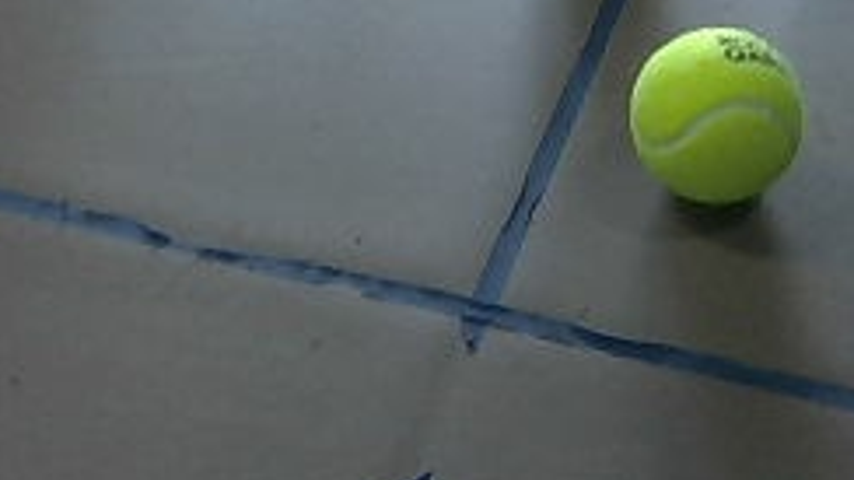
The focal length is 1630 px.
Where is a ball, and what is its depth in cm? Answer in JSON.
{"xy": [719, 92], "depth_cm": 61.4}
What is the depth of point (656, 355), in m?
0.588
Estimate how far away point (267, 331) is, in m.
0.601
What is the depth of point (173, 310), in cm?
61.1
